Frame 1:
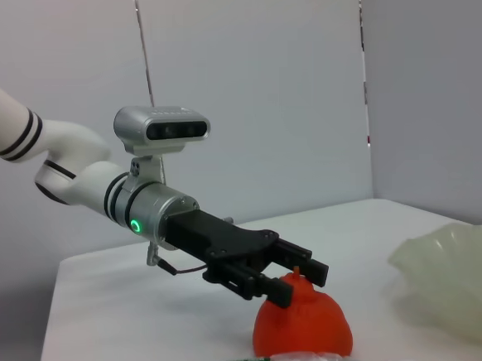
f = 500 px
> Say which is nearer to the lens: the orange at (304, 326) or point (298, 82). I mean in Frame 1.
orange at (304, 326)
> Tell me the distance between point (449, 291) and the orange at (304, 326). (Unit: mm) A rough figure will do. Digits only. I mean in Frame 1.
174
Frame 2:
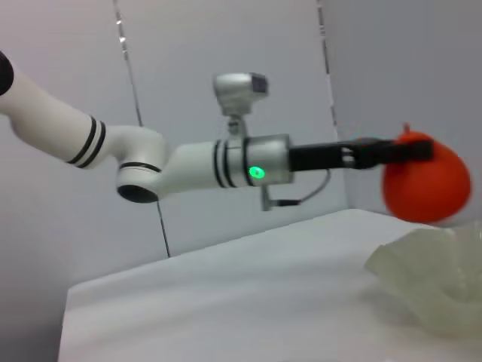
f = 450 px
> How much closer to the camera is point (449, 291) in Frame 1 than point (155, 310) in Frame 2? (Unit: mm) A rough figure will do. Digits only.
161
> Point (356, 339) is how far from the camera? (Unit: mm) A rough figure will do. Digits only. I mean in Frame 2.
461
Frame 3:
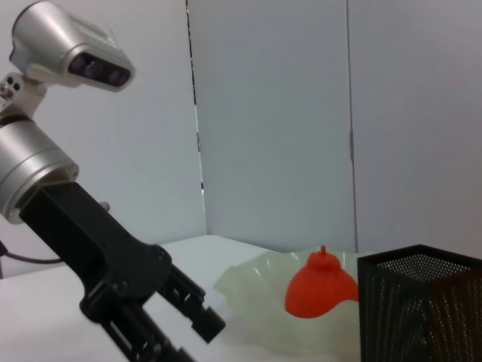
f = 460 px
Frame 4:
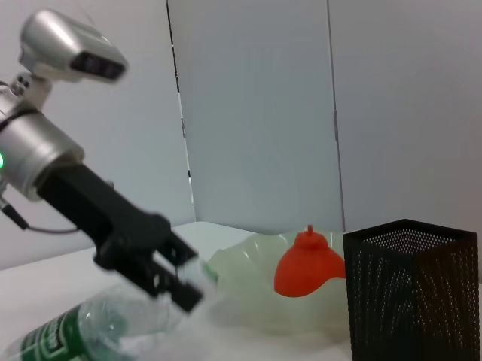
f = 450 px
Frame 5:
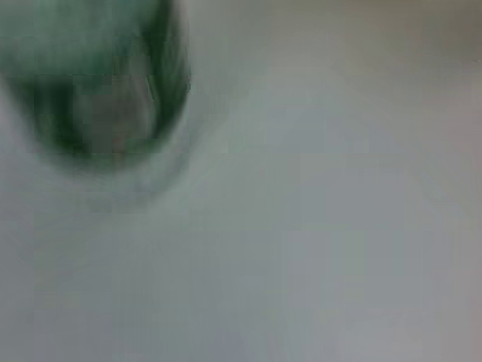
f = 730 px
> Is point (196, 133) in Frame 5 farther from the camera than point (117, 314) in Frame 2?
no
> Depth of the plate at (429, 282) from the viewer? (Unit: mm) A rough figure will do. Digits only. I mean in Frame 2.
525
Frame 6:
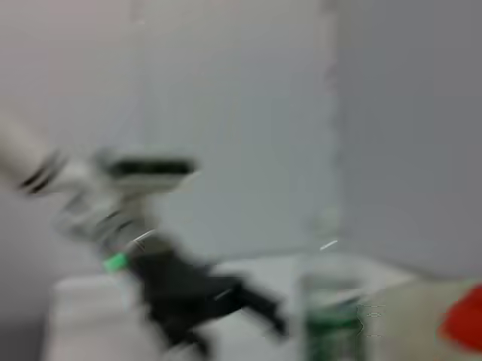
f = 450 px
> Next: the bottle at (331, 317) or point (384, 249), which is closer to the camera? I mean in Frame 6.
bottle at (331, 317)
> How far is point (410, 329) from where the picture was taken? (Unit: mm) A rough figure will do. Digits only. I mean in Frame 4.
324
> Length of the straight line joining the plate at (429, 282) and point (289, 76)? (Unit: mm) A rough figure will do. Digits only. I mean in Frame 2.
539
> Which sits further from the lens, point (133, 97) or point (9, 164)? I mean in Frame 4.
point (133, 97)
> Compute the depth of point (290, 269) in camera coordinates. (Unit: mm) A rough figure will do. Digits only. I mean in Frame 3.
585
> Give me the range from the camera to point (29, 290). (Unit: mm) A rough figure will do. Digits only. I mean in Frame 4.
662
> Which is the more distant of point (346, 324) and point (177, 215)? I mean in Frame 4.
point (177, 215)
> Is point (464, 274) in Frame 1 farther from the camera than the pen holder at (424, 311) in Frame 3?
yes
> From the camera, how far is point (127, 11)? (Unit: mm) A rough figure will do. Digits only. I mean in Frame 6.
835
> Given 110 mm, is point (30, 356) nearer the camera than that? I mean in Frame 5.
no
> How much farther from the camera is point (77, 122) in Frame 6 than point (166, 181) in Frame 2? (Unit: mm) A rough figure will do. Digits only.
272
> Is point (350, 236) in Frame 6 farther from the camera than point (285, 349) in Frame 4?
yes
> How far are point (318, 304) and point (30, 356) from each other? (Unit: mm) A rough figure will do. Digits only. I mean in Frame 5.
93
